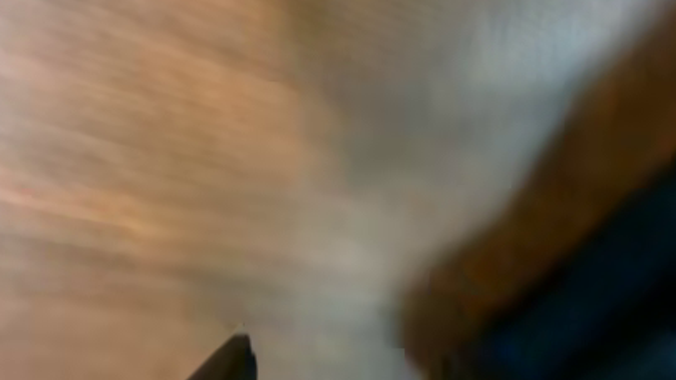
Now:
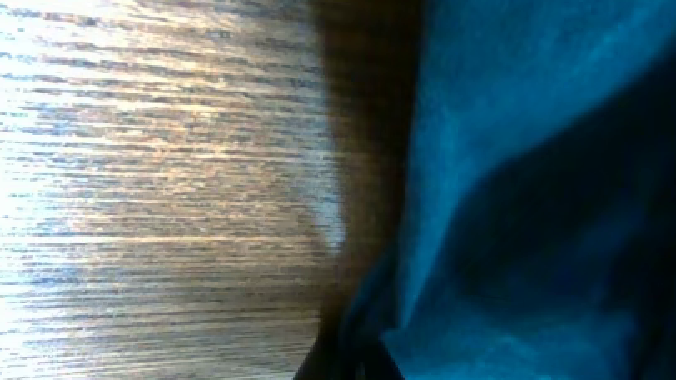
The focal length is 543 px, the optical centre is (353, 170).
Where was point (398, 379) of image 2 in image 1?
on the gripper
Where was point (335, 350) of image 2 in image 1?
on the gripper
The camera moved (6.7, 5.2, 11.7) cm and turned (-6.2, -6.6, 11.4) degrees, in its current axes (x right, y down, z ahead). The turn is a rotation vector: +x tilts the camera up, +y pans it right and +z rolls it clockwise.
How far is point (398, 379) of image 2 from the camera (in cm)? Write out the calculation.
Same point in image 1: it moves with the camera, so can't triangulate
Depth by eye ≈ 7.5 cm
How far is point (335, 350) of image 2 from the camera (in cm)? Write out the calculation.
Same point in image 1: it moves with the camera, so can't triangulate
Depth by eye ≈ 8.7 cm
